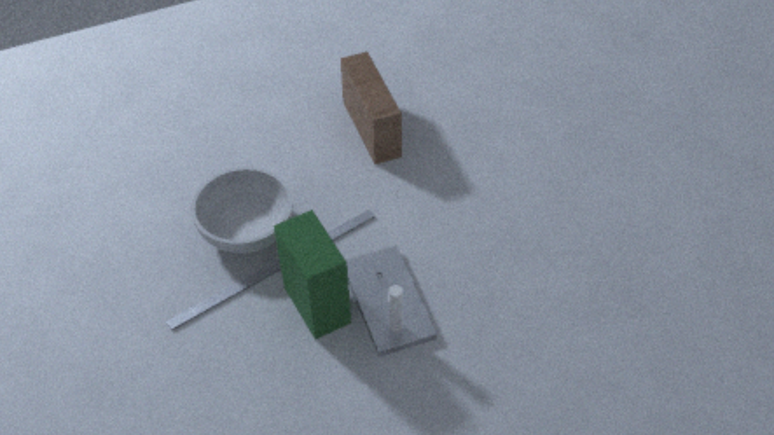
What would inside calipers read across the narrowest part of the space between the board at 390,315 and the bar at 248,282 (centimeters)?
3.4
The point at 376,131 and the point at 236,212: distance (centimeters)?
17.5
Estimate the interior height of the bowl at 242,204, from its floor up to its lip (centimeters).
3.7
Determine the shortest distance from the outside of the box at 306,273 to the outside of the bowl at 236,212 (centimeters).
3.8
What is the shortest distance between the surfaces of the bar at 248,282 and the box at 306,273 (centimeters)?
2.2
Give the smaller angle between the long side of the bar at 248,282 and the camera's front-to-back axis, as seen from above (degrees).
55
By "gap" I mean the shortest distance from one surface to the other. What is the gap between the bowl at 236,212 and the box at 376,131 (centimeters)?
11.2
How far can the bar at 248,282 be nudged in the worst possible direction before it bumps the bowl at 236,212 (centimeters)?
1.8
